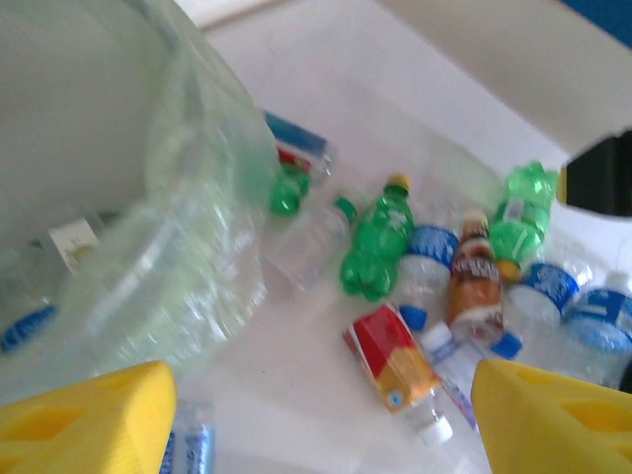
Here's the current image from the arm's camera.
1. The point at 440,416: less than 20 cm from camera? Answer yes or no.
no
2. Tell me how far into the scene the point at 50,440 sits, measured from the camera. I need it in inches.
about 2.4 in
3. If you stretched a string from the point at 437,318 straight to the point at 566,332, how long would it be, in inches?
about 6.6 in
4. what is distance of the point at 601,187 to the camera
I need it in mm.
about 274 mm
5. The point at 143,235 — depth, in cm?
about 13.9 cm
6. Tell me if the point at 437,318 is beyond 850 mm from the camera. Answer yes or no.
no
